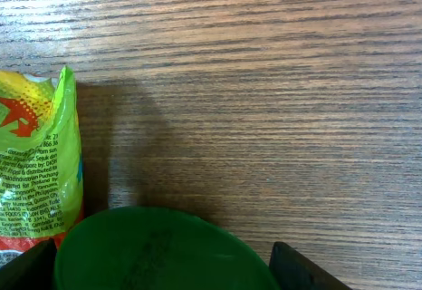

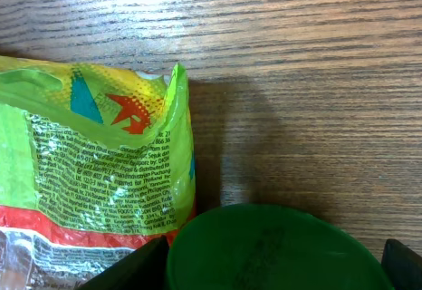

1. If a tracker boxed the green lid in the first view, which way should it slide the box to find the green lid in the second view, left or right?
Right
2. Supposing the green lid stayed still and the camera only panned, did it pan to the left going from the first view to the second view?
Yes
